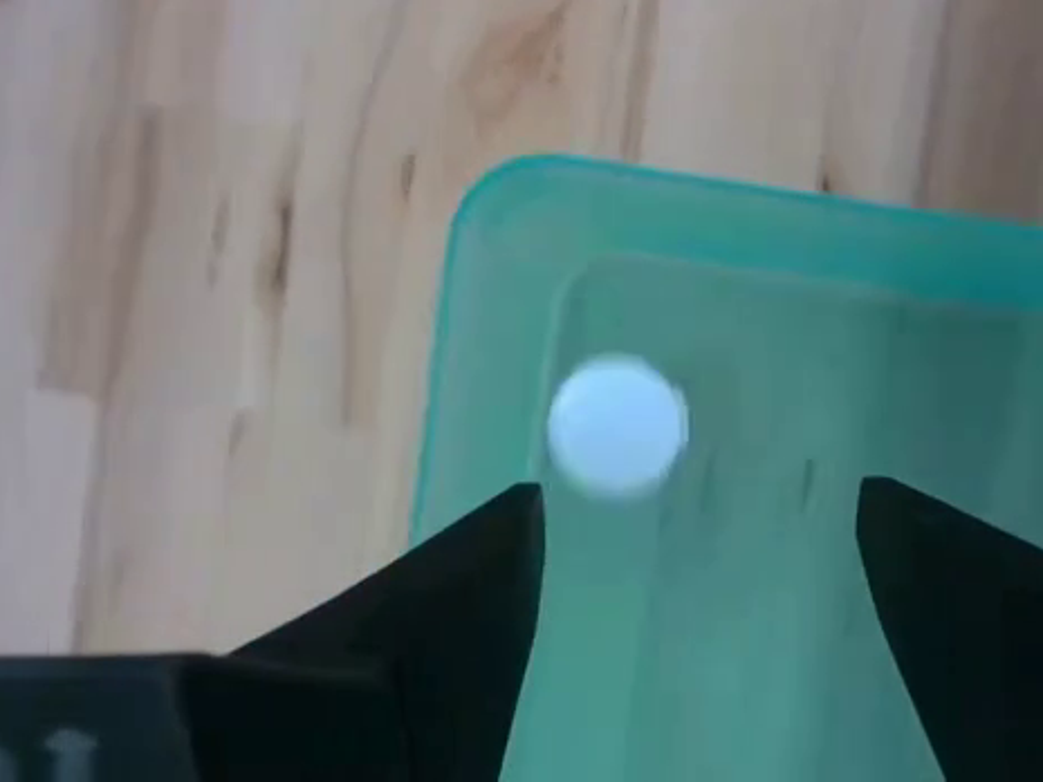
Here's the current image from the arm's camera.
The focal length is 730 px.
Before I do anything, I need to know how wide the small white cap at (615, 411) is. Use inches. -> About 1.0 in
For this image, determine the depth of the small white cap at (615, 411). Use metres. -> About 0.140 m
